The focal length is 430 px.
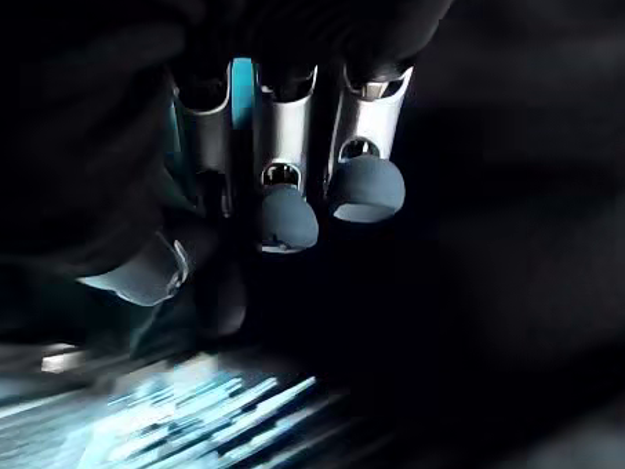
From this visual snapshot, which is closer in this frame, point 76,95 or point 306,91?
point 76,95

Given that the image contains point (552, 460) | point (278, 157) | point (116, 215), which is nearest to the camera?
point (116, 215)

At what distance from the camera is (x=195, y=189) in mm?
108

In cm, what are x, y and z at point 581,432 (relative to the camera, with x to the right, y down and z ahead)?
(8.9, 6.7, 15.6)

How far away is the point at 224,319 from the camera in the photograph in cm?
11.1

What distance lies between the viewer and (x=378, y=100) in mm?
102

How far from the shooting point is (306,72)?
8.9 cm

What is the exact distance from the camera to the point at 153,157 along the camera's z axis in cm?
6.9

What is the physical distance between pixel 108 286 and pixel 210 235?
31mm

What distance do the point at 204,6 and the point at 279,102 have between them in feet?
0.12

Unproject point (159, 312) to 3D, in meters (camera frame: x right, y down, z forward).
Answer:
(-0.069, 0.035, 0.185)

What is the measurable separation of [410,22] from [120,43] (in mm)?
49

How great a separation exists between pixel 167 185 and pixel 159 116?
0.04 metres

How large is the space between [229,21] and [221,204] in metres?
0.05

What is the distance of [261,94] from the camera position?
3.90 inches

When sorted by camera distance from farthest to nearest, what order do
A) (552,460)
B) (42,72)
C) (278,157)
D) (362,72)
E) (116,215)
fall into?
(552,460) > (278,157) > (362,72) > (116,215) > (42,72)

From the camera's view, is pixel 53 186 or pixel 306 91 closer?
pixel 53 186

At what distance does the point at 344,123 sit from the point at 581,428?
13.3cm

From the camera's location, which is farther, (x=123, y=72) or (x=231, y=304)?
(x=231, y=304)

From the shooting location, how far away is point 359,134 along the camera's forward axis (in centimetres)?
11.0

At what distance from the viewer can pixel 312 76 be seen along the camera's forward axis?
0.297 feet

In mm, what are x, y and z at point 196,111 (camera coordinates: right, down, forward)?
(-25, -26, 93)

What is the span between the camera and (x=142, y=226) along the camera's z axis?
3.01 inches
